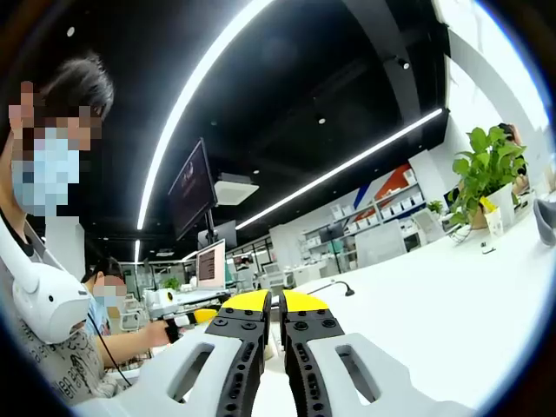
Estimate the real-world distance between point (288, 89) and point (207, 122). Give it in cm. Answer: 124.2 cm
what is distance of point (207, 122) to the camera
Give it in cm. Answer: 230.8 cm
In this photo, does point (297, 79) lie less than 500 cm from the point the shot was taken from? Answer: yes
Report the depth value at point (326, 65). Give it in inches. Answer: 71.4 in
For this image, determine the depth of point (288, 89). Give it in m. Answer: 2.128 m
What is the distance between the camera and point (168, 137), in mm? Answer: 1828 mm
